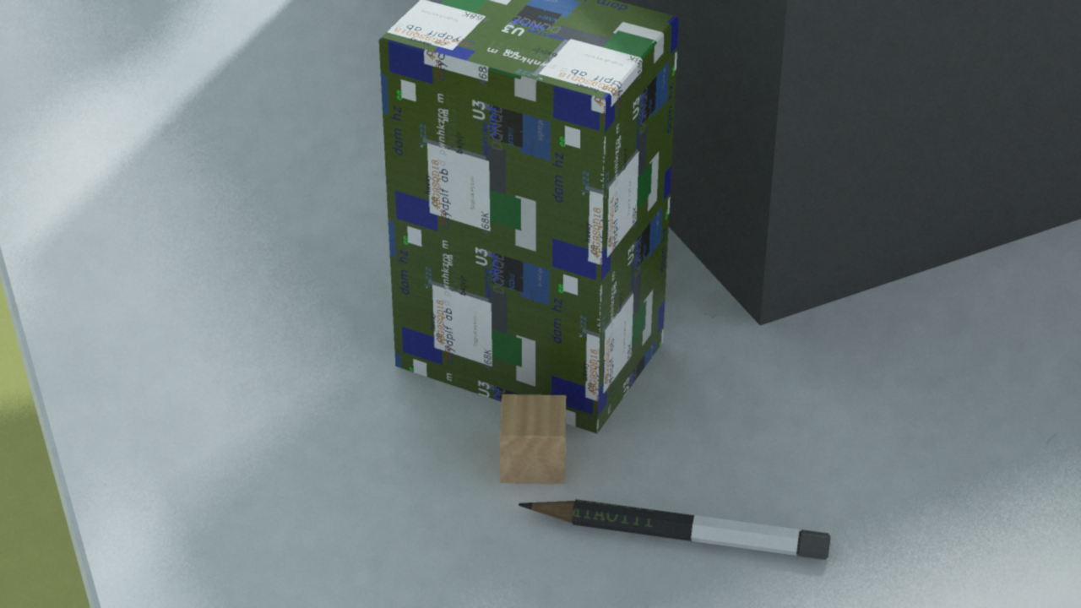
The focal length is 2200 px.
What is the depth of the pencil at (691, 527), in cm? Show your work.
Real span: about 11.8 cm
Opposite edges: (518, 505), (829, 546)
Apparent span = sqrt((829 - 518)^2 + (546 - 505)^2) = 314 px
Distance from the camera = focal length * real span / apparent span = 2200 * 11.8 / 314 = 82.7 cm
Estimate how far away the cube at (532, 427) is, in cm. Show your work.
Real span: about 3.4 cm
Opposite edges: (532, 395), (532, 483)
Apparent span = 483 - 395 = 88 px
Distance from the camera = focal length * real span / apparent span = 2200 * 3.4 / 88 = 85.0 cm
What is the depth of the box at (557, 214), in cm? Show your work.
Real span: about 11.1 cm
Opposite edges: (388, 206), (668, 220)
Apparent span = sqrt((668 - 388)^2 + (220 - 206)^2) = 280 px
Distance from the camera = focal length * real span / apparent span = 2200 * 11.1 / 280 = 87.2 cm
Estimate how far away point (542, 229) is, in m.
0.823
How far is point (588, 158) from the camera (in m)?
0.793
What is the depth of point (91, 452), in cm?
86.5
